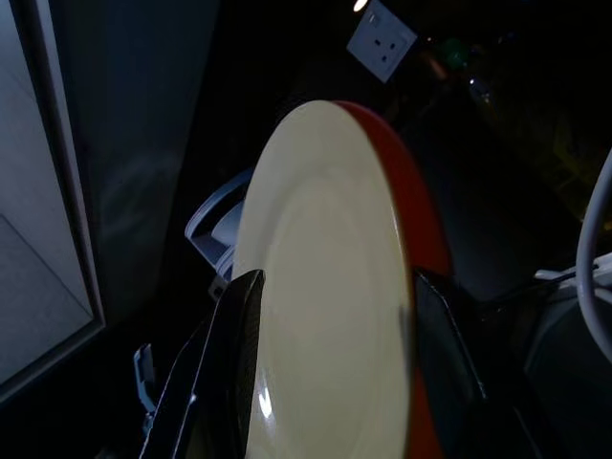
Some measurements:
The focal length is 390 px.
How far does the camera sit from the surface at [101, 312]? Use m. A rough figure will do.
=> approximately 1.06 m
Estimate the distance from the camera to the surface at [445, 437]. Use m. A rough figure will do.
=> approximately 0.08 m
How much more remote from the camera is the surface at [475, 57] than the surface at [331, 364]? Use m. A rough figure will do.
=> approximately 0.29 m
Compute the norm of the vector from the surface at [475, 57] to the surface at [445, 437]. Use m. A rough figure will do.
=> approximately 0.48 m
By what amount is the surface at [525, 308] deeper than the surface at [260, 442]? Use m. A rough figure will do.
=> approximately 0.24 m
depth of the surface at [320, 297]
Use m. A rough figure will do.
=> approximately 0.19 m
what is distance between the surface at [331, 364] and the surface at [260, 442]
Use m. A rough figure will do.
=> approximately 0.09 m
